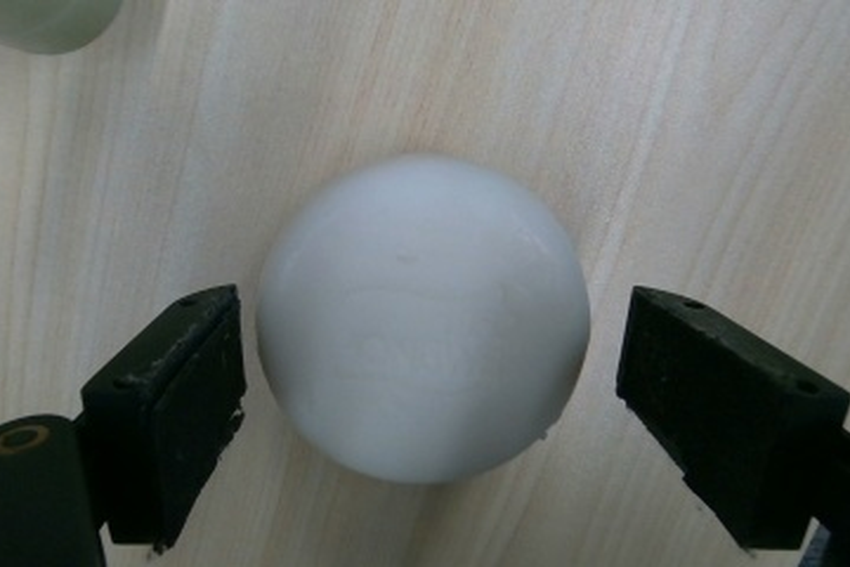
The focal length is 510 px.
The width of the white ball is six centimetres.
